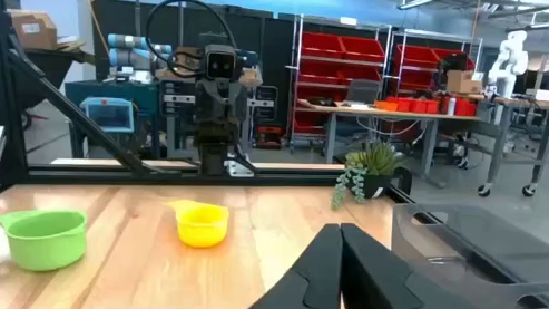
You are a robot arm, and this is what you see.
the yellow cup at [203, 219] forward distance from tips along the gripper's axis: 0.359 metres
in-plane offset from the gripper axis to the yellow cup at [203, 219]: left 0.154 metres; down 0.181 metres
